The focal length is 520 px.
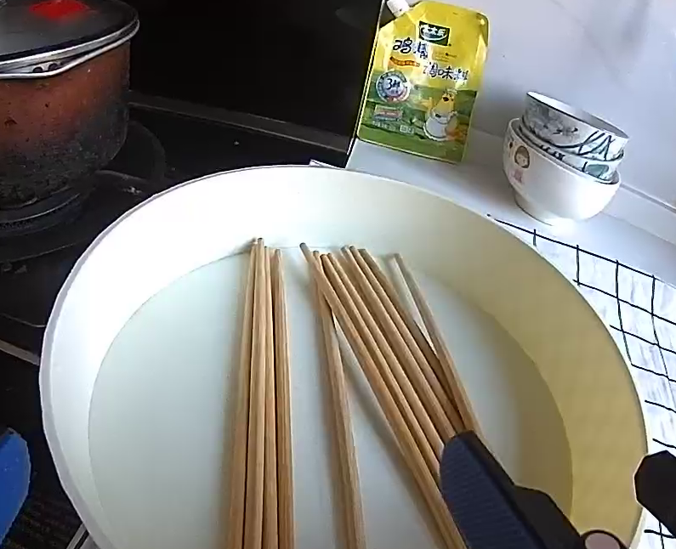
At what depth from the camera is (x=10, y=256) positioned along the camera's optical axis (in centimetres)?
26.9

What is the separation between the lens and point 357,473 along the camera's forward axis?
0.230 metres

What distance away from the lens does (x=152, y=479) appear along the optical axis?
202mm

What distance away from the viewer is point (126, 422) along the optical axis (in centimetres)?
22.0

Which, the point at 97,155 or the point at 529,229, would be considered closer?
the point at 97,155

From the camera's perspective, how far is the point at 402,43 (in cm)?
53.1

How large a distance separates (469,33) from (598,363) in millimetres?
403

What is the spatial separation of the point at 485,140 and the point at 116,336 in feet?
1.560

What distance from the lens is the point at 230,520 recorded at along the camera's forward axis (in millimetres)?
196

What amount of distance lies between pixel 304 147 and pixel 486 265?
270 millimetres

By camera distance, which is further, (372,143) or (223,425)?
(372,143)

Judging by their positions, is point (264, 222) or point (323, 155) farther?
point (323, 155)

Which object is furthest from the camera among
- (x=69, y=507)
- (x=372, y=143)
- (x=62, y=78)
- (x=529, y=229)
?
(x=372, y=143)

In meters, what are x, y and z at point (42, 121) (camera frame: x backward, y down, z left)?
(-0.245, -0.087, 0.159)

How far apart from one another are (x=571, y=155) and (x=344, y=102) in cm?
23.6

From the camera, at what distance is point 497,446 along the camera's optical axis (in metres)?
0.264

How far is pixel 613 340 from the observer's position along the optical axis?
0.865 feet

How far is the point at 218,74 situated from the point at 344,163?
16.7cm

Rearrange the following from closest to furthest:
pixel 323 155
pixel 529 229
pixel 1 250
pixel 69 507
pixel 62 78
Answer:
1. pixel 69 507
2. pixel 62 78
3. pixel 1 250
4. pixel 529 229
5. pixel 323 155

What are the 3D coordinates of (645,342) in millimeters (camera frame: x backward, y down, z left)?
(-416, 58, -287)

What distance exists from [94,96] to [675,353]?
0.519 meters

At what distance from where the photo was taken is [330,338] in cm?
28.9

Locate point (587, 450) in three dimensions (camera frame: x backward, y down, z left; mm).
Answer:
(-255, 94, -143)
